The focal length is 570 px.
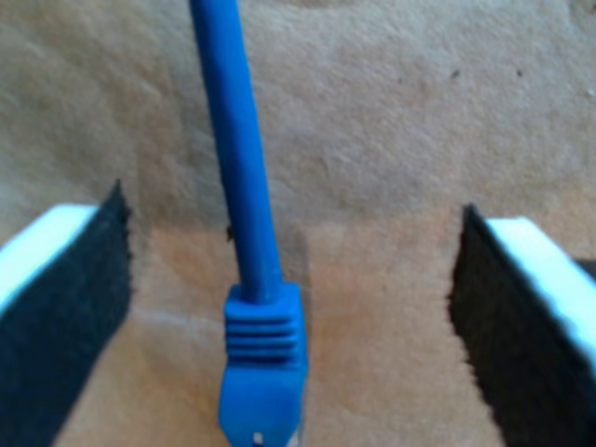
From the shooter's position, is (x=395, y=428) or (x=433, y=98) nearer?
(x=433, y=98)

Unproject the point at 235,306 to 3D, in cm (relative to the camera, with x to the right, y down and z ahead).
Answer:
(-1.1, 1.3, 8.9)

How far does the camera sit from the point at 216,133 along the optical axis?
83 mm

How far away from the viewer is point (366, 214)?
0.340ft

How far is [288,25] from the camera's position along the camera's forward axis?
0.301 feet

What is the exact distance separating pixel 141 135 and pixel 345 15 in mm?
39

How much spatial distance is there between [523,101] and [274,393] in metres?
0.065

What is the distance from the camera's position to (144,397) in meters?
0.111

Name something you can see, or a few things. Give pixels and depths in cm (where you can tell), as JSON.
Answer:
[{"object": "brown paper", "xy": [372, 121], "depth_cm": 9.8}, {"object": "cable", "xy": [237, 186]}]

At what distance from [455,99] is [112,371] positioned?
81 mm

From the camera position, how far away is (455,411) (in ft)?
0.389

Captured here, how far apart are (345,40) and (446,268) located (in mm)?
46

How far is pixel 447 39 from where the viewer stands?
0.309 feet

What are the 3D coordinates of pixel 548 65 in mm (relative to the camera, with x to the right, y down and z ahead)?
(42, -27, 97)

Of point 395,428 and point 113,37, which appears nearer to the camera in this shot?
point 113,37

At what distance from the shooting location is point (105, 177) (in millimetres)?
99

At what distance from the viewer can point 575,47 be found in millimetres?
97
